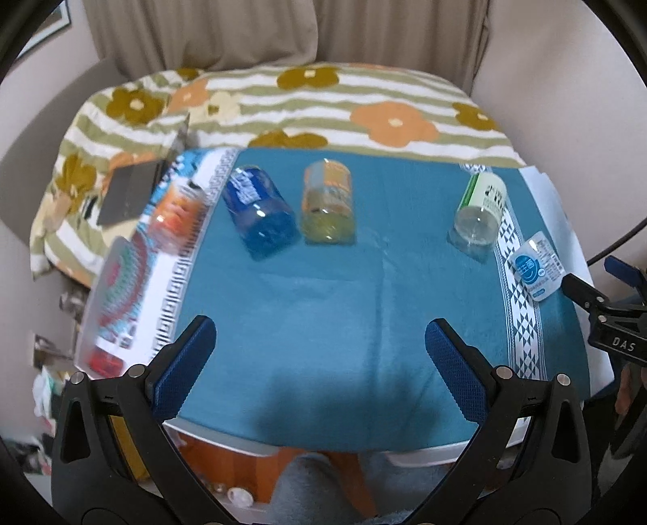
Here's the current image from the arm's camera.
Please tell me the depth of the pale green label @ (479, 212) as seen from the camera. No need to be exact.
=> About 25 cm.
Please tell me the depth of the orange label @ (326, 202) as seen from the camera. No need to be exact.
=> About 25 cm.
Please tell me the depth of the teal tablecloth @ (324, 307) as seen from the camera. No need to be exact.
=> About 25 cm.
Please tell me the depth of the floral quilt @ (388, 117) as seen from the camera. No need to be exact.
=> About 73 cm.
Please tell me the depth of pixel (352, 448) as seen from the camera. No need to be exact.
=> About 18 cm.
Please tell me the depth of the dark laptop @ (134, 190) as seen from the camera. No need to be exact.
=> About 60 cm.
